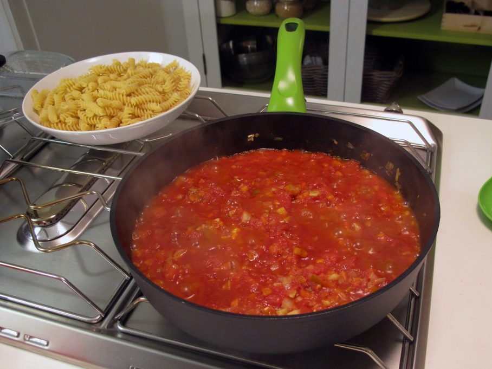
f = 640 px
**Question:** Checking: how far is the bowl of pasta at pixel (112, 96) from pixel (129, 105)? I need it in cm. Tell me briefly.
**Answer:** Somewhere around 2.2 centimeters.

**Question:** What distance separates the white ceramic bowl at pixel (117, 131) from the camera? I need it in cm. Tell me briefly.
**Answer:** It's roughly 71.2 centimeters from the lens.

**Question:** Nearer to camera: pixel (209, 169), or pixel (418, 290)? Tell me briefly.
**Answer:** Pretty sure it's pixel (418, 290).

